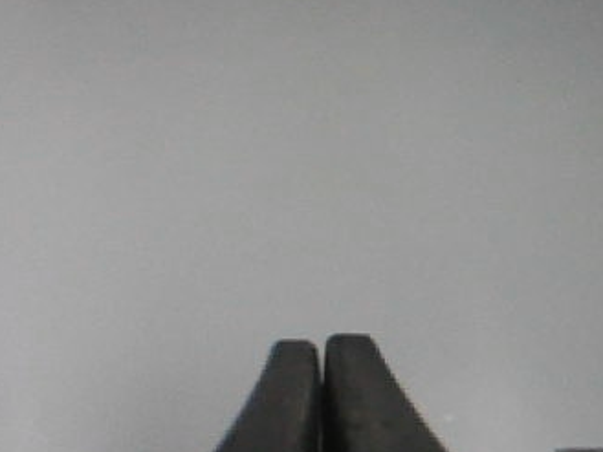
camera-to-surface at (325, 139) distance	2.04 m
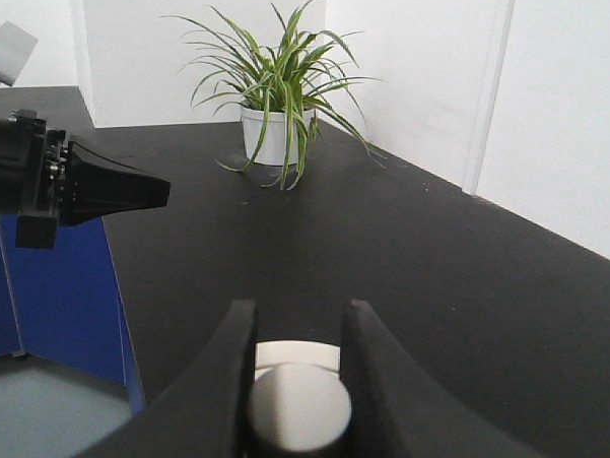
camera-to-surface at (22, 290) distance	1.40 m
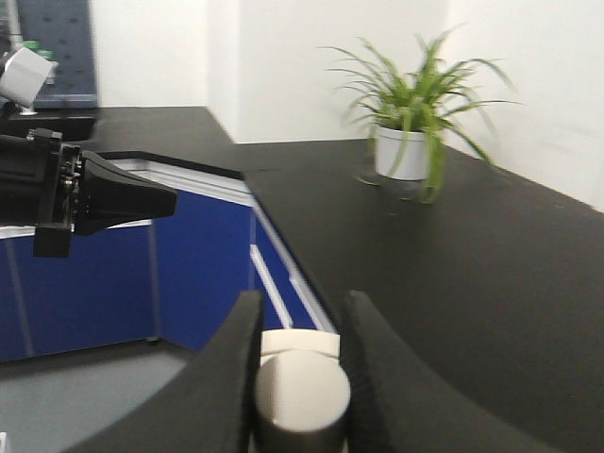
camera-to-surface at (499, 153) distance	1.34 m
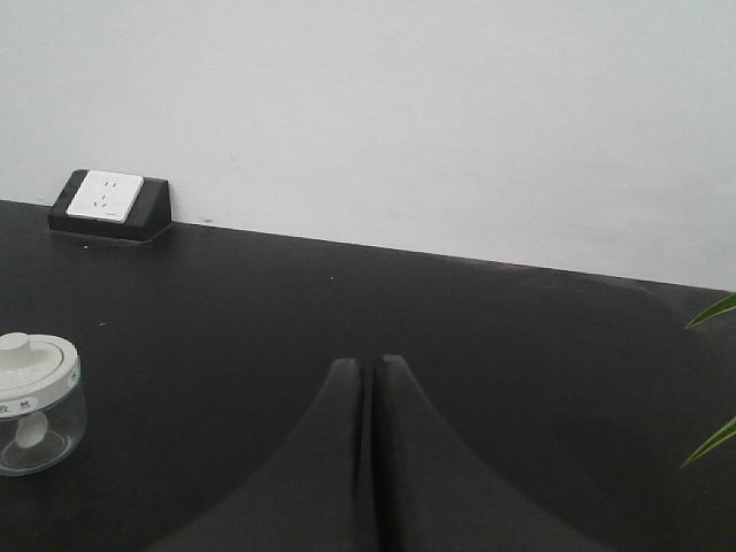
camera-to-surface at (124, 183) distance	0.85 m
